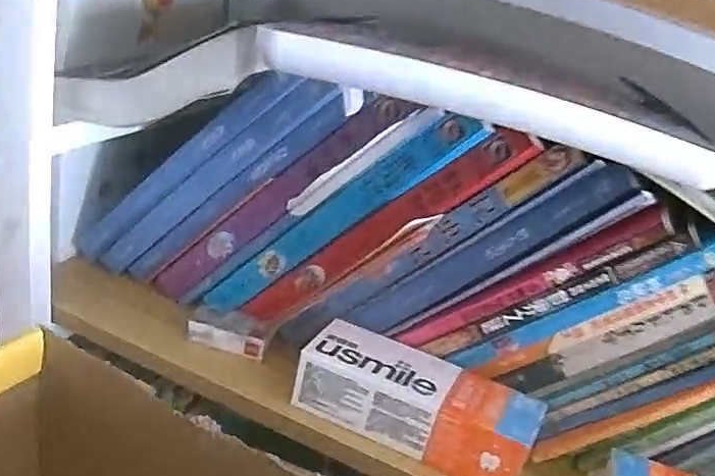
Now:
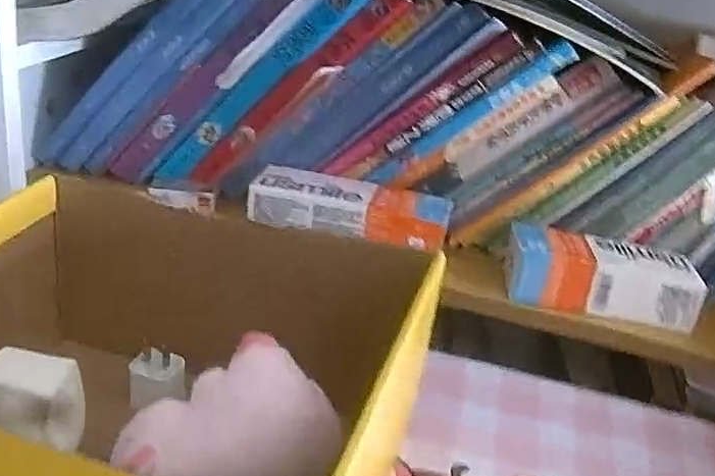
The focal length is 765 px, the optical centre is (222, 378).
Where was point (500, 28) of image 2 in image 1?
[648, 202]
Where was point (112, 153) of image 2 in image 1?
[161, 261]
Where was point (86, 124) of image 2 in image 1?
[136, 221]
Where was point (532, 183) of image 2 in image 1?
[648, 406]
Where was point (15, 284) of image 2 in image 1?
out of view
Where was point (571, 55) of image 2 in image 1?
out of view
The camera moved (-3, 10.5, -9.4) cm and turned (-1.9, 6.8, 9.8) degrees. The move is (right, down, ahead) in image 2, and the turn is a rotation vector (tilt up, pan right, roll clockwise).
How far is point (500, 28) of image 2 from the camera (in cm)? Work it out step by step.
Same point in image 1: (648, 202)
Lens distortion: too large to triangulate
Depth ≈ 46.2 cm
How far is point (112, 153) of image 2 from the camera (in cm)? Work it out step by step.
Same point in image 1: (161, 261)
Lens distortion: too large to triangulate
Depth ≈ 62.8 cm
